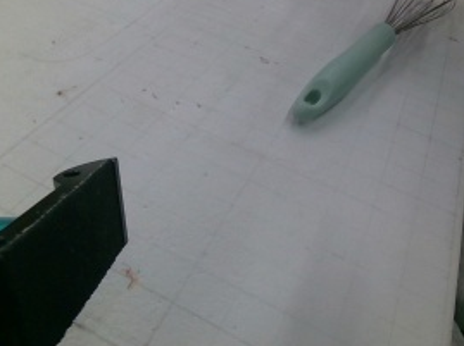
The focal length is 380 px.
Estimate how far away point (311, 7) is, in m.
0.37
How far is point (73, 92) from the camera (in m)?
0.24
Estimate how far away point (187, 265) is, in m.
0.18
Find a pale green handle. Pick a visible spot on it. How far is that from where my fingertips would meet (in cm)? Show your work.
Where the fingertips would meet: at (297, 178), depth ~ 11.4 cm
Pale green handle: at (340, 74), depth ~ 26.5 cm
Ahead = object depth - fingertip depth = 26.5 - 11.4 = 15.1 cm
Right of the fingertips ~ 4.3 cm
Down from the fingertips ~ -6.3 cm
Total distance = sqrt(ahead**2 + right**2 + down**2) = sqrt(15.1**2 + 4.3**2 + (-6.3)**2) = 16.9 cm
